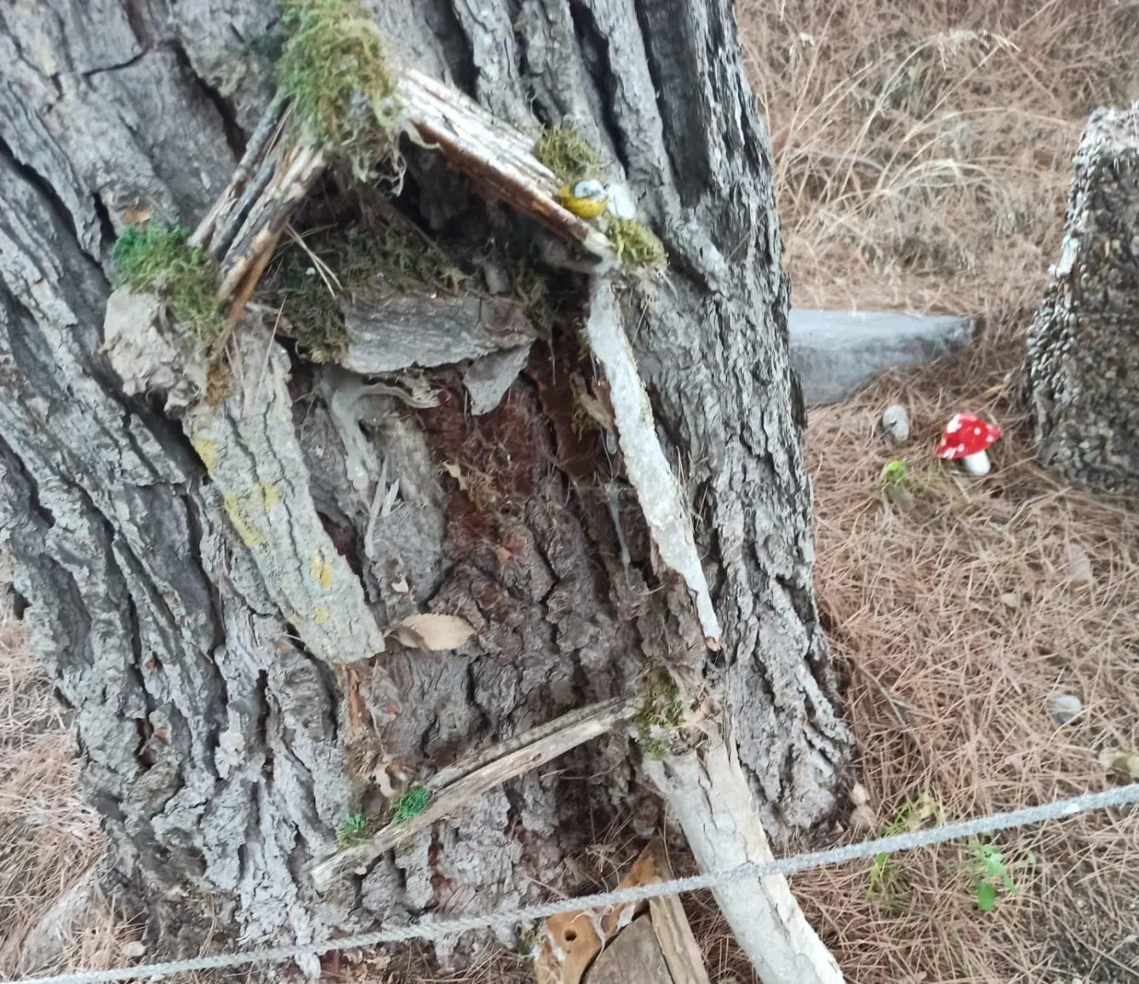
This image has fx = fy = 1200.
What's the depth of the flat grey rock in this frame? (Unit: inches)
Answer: 55.6
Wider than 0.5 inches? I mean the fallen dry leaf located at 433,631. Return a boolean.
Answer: True
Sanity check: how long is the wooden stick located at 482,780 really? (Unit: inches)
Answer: 9.8
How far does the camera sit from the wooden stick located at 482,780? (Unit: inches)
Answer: 31.7
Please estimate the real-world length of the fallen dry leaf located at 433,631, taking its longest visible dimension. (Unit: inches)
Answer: 2.1
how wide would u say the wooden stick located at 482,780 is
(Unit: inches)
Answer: 1.0
